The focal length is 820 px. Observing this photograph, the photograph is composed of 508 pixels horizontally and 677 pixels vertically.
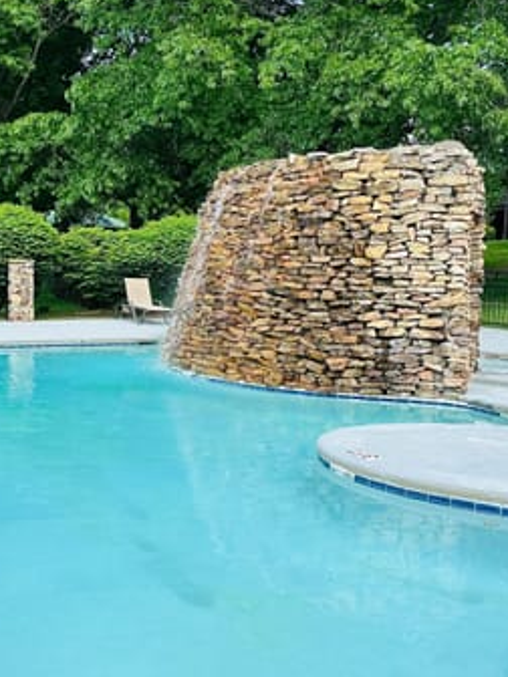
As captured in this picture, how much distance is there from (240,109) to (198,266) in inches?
323

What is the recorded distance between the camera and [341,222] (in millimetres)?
9274

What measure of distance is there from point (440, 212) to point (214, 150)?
36.3ft

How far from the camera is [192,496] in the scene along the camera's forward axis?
597 centimetres

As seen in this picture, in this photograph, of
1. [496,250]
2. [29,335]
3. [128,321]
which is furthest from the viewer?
[496,250]

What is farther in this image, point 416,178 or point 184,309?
point 184,309

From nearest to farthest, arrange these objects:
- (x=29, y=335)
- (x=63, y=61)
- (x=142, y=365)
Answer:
(x=142, y=365)
(x=29, y=335)
(x=63, y=61)

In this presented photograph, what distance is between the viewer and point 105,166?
1871 cm

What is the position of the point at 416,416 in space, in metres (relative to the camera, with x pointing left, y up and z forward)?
(-1.66, -0.79, 8.63)

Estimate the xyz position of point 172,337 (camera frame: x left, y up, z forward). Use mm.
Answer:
(1173, 16, 11720)

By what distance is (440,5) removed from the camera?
61.4ft

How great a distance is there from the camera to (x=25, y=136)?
61.9 feet

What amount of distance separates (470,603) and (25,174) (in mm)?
18055

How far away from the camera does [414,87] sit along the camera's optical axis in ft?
49.4

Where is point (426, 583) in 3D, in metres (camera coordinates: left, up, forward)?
(-0.92, -1.32, 4.55)

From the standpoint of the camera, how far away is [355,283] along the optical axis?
9.21 m

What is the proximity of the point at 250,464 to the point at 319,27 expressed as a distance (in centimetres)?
1226

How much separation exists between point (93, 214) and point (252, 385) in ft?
41.4

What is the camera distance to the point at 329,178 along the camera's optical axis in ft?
30.8

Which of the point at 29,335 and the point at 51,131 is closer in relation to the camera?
the point at 29,335

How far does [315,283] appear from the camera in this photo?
940 centimetres

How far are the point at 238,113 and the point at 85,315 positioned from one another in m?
5.72

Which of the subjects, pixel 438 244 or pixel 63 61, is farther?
pixel 63 61
